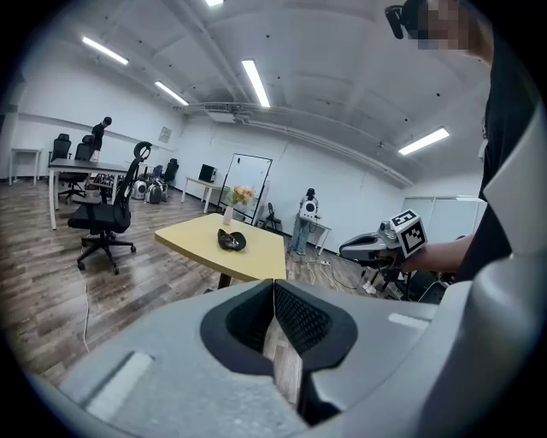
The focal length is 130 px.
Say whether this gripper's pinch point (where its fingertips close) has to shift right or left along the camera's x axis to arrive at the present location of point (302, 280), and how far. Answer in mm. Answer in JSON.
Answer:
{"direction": "right", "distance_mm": 452}

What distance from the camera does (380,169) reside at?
2894 mm

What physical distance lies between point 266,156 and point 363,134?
2.955m

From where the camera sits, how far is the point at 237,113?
3.226 metres

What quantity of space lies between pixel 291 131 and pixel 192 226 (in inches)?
136.23

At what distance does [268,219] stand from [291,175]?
146.7 centimetres

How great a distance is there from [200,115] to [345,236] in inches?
278.67

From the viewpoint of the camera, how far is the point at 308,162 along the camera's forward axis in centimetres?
360.6

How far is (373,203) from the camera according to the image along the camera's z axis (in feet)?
11.015

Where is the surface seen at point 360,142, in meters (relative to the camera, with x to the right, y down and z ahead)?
(2.512, -2.180, 3.018)

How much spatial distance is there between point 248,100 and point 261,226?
3801mm

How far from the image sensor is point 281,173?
12.299ft

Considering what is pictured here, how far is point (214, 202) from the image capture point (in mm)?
4216

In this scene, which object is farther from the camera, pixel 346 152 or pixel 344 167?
pixel 344 167

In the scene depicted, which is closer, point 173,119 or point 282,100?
point 282,100

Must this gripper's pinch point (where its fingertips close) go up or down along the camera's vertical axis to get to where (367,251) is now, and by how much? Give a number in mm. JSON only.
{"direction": "down", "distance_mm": 23}

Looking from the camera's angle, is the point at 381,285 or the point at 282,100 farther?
the point at 282,100

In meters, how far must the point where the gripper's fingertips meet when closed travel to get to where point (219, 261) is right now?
0.440

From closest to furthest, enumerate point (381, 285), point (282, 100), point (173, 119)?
point (381, 285) < point (282, 100) < point (173, 119)

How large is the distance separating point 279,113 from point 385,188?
3.900 meters

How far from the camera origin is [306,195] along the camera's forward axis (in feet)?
9.234

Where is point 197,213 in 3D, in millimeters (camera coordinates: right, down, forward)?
(-1978, -105, 3052)

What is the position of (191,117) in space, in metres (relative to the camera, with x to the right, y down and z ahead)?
(-3.525, -4.275, 4.130)

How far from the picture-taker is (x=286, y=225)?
12.549ft

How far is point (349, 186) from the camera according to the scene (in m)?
3.454

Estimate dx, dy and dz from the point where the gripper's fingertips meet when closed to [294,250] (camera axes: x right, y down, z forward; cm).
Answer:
(48.7, 72.4, 287.5)

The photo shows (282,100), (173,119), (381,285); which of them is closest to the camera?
(381,285)
